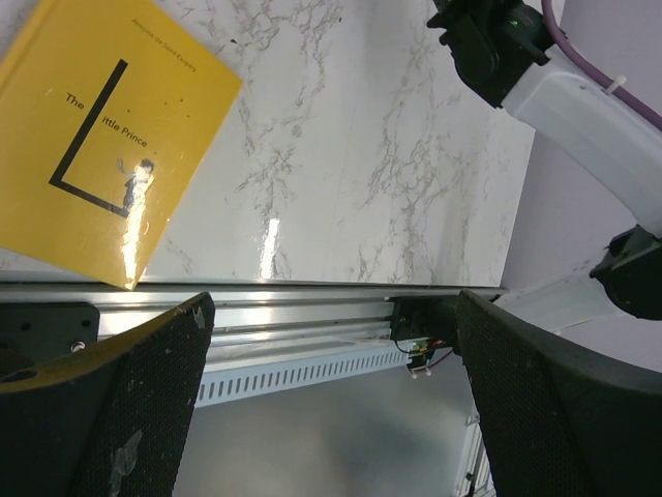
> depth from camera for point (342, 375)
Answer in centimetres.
Its depth is about 57.6 centimetres.
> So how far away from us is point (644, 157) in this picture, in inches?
Roughly 12.4 inches from the viewpoint.
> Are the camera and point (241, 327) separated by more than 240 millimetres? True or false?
true
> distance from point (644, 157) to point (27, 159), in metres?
About 0.462 metres, straight-line.
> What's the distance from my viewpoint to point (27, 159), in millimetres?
I'd say 282 millimetres.
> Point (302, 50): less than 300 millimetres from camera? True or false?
false
